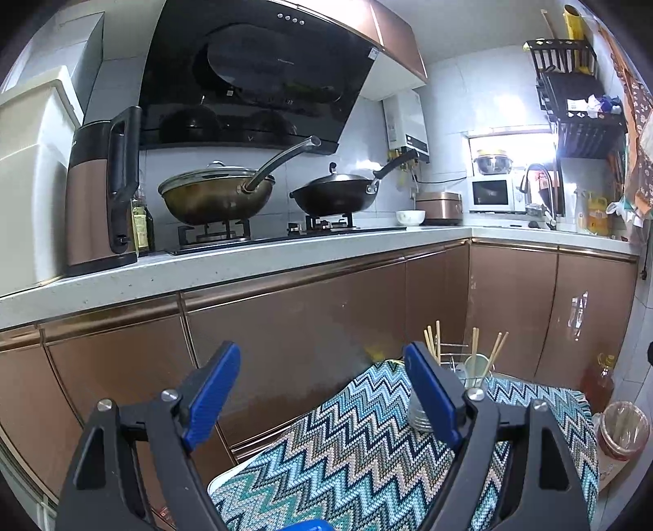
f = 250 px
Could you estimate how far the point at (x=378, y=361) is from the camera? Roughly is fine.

about 63 centimetres

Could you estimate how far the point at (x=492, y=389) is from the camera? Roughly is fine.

about 43 centimetres

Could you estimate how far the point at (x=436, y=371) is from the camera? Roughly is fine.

about 9 centimetres

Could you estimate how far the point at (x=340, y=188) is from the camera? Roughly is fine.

about 75 centimetres

